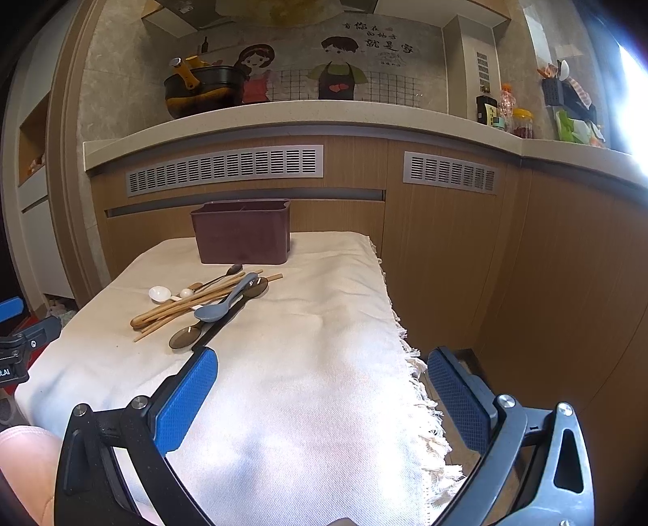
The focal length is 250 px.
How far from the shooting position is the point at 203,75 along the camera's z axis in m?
0.563

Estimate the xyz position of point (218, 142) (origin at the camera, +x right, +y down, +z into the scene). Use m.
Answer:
(-0.257, -0.301, 0.525)

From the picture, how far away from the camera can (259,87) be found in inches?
36.15

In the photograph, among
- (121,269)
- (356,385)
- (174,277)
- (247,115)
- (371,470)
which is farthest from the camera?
(121,269)

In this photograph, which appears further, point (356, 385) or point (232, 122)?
point (232, 122)

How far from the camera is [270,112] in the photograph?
1.572ft

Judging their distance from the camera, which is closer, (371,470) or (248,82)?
(371,470)

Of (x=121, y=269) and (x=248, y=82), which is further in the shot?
(x=248, y=82)

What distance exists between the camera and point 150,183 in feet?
1.830

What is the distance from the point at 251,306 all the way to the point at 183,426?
264 mm

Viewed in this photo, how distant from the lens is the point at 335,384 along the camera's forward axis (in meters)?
0.210

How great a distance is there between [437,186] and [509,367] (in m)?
0.574

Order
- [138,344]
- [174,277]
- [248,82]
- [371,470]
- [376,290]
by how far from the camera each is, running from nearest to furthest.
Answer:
1. [371,470]
2. [138,344]
3. [376,290]
4. [174,277]
5. [248,82]

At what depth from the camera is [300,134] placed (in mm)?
523

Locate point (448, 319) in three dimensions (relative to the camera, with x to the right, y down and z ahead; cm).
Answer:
(40.5, 17.9, 72.6)

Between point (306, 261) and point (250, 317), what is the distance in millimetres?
182

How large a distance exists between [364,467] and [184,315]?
0.963 ft

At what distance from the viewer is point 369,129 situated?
515 millimetres

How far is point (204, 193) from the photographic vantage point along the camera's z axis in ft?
1.904

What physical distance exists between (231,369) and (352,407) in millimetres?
125

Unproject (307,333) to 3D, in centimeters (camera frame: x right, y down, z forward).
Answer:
(-1.9, 8.1, 27.9)

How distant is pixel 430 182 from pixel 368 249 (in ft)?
0.814

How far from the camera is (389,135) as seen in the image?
519 millimetres
